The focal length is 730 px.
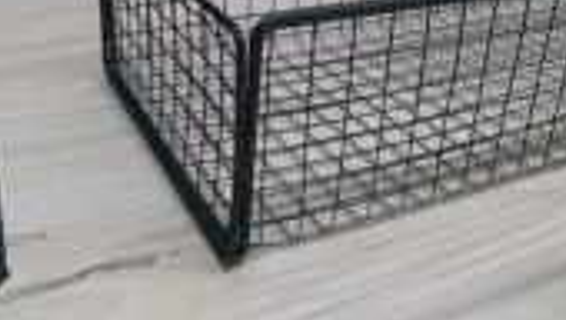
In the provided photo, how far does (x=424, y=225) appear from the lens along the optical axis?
250mm

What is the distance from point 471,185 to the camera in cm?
27.1

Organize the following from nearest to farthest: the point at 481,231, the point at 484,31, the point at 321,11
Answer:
the point at 321,11
the point at 481,231
the point at 484,31

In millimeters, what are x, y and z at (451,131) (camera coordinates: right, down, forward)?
(70, -12, 302)

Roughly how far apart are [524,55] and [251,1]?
0.528ft

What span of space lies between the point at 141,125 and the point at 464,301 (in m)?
0.144

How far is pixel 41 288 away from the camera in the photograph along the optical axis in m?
0.214

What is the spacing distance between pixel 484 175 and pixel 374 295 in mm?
84

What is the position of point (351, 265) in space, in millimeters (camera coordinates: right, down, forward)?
(21, 32, 230)

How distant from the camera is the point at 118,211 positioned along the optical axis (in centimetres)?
24.6

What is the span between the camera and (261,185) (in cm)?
26.4

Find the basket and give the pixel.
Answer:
[467, 71]

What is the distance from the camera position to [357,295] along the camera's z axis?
0.220 m

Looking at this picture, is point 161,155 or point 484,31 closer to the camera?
point 161,155

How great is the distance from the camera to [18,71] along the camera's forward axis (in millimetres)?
337

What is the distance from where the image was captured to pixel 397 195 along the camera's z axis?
0.864 ft

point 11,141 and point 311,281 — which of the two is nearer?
point 311,281
